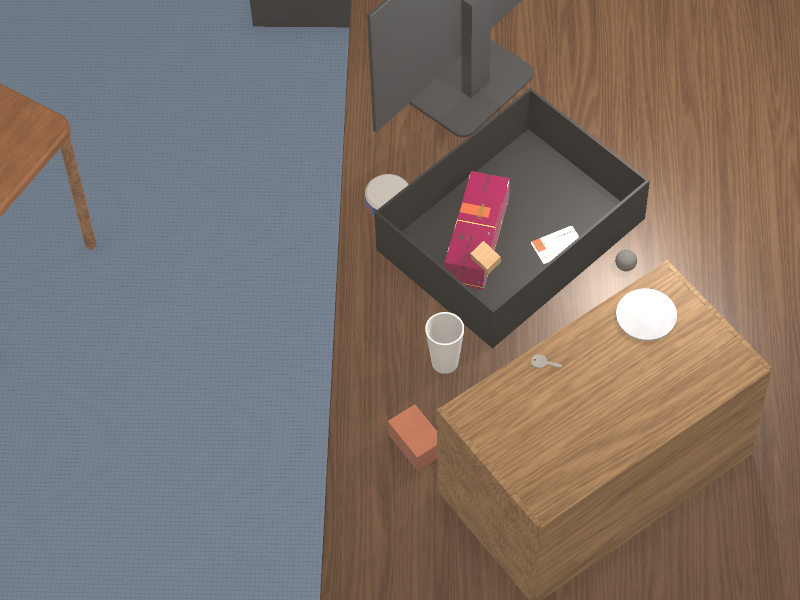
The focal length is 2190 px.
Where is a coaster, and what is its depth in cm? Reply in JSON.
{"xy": [646, 314], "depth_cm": 359.8}
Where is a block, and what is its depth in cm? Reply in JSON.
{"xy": [414, 436], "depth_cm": 375.3}
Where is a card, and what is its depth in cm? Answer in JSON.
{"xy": [554, 243], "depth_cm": 401.7}
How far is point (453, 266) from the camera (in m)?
3.925
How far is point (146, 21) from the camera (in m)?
5.554
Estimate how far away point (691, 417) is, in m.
3.496
